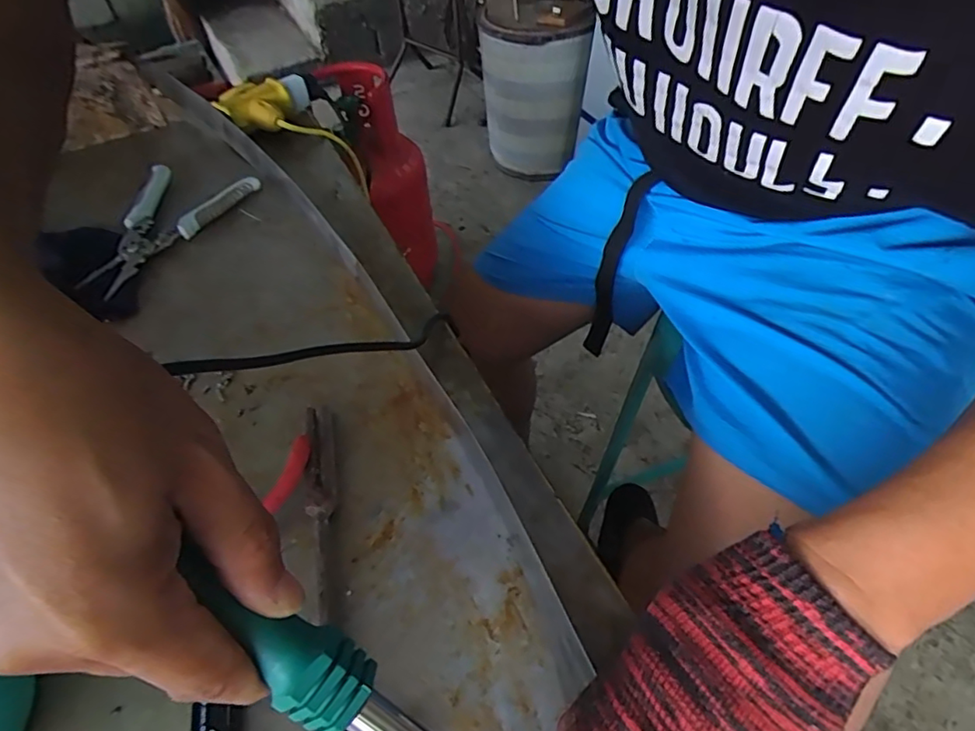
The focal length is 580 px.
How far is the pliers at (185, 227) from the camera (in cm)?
59.3
